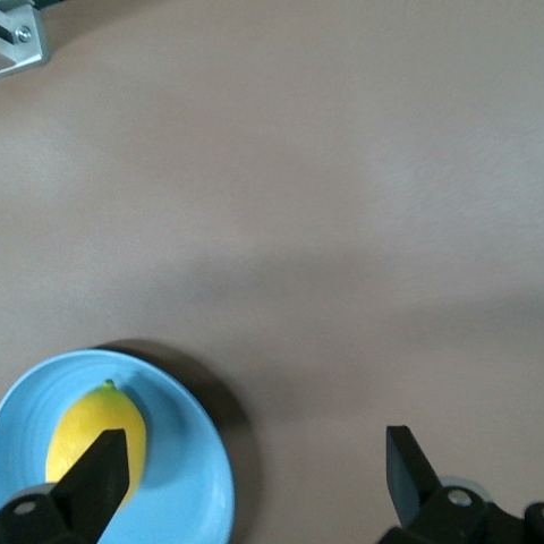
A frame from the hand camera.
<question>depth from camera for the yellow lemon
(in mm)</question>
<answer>283 mm</answer>
